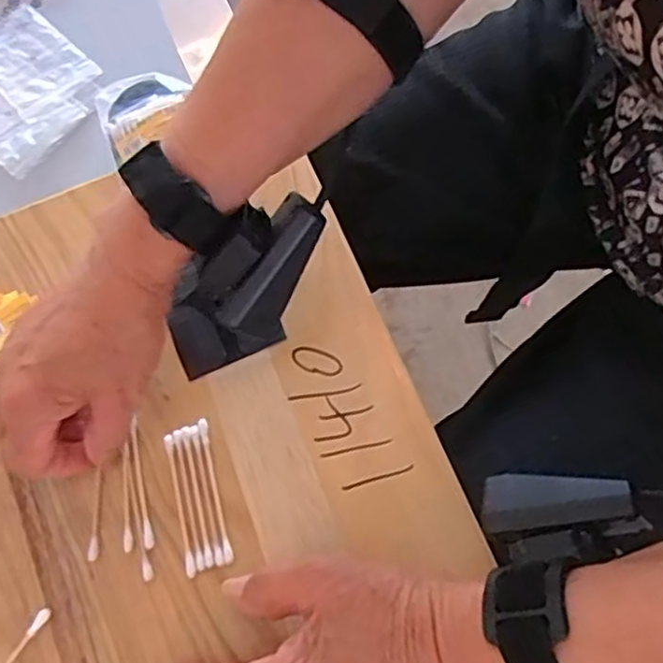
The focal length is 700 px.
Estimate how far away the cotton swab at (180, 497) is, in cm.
36.1
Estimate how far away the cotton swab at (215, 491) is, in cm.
36.4
